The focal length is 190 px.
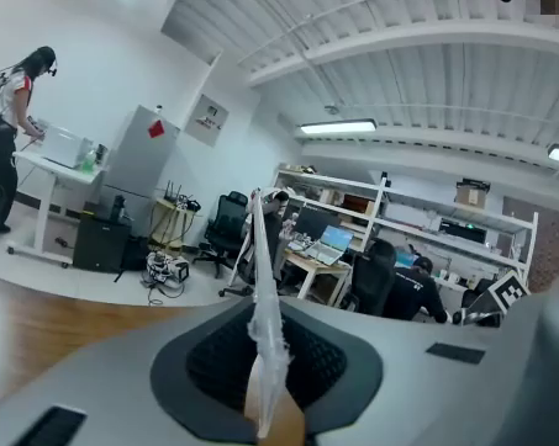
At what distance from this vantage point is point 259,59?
80.32 inches

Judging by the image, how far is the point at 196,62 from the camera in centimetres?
190.7

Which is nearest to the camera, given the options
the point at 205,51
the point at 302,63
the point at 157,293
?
the point at 157,293

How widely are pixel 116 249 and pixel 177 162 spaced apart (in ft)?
4.346

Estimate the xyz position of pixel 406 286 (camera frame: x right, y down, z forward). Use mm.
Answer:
(954, 493, 1260)

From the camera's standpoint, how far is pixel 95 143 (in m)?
1.434

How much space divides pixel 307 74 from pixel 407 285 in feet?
8.843

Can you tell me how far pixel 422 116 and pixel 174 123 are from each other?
134.38 inches

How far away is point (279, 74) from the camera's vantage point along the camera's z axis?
203.4 centimetres

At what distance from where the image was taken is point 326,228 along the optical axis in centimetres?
241.5

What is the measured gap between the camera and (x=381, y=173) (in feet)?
12.329

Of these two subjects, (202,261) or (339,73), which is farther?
(202,261)

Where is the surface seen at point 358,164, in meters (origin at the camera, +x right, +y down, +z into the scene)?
(1.613, -1.155, 3.529)

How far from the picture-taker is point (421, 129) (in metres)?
2.249

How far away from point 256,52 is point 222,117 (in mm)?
1040

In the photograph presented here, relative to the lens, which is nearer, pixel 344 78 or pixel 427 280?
pixel 427 280

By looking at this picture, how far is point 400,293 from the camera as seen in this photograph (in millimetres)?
1247
